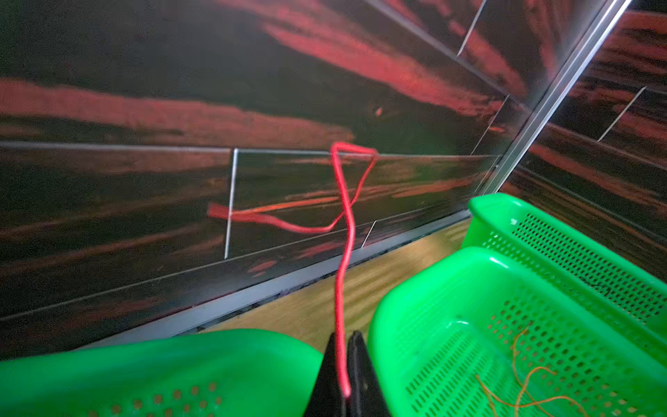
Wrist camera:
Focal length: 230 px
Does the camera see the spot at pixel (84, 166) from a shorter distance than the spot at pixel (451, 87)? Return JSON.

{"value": true}

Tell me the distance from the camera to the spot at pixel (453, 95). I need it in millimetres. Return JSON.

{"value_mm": 291}

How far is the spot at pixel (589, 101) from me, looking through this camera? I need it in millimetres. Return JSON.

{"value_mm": 534}

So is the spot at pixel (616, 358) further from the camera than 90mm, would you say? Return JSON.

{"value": true}

